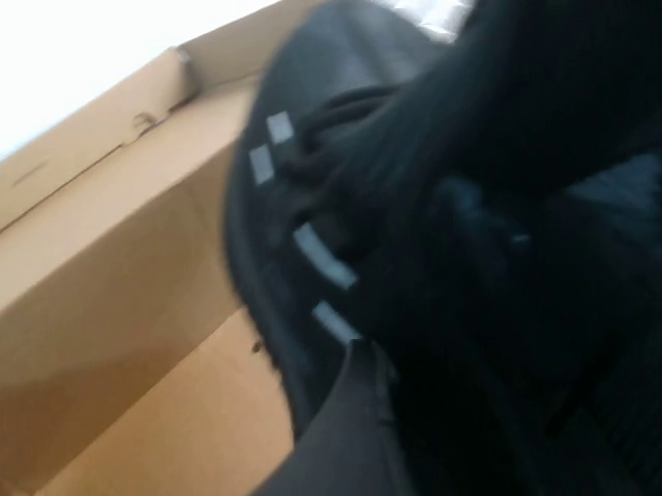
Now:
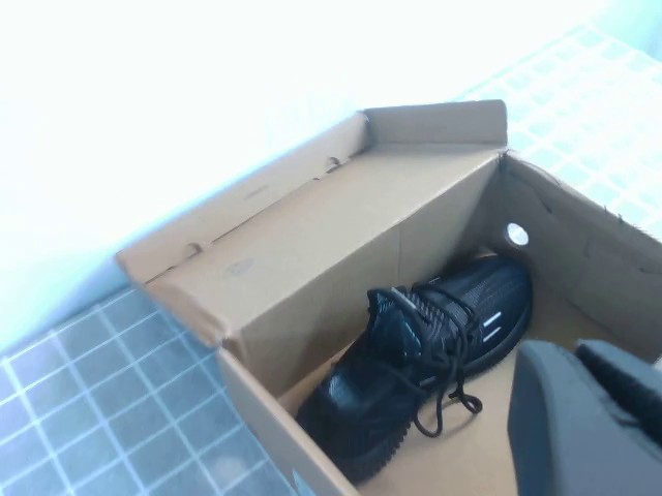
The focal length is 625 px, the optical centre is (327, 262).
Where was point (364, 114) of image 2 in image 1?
[180, 51]
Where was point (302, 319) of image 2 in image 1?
[42, 350]
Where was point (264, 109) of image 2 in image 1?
[1, 49]
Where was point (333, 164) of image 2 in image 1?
[146, 123]
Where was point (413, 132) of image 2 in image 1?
[239, 63]
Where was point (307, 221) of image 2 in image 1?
[82, 201]
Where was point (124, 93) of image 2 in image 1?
out of view
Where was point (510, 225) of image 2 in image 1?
hidden
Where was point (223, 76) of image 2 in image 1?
out of view
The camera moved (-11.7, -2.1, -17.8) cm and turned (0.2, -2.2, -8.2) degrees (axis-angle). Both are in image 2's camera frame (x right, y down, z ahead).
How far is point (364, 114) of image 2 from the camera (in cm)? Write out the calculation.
Same point in image 1: (180, 51)
Lens distortion: small
Without the rotation = (180, 51) rotated by (-0.2, 2.2, 8.2) degrees = (236, 38)
Disparity in x = 236 - 364 = -128 px
Pixels from centre = 236 - 327 = -91 px
Depth = (focal length · move right - pixels from centre · move ahead) / disparity = (625 · (-11.7) - (-91) · (-17.8)) / (-128) = (-7312.5 - 1619.8) / (-128) = -8932.3 / (-128) = 69.8 cm
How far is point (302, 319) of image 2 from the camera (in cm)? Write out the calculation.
Same point in image 1: (42, 350)
Lens distortion: small
Without the rotation = (42, 350) rotated by (-0.2, 2.2, 8.2) degrees = (61, 312)
Disparity in x = 61 - 302 = -241 px
Pixels from centre = 61 - 327 = -266 px
Depth = (focal length · move right - pixels from centre · move ahead) / disparity = (625 · (-11.7) - (-266) · (-17.8)) / (-241) = (-7312.5 - 4734.8) / (-241) = -12047.3 / (-241) = 50.0 cm
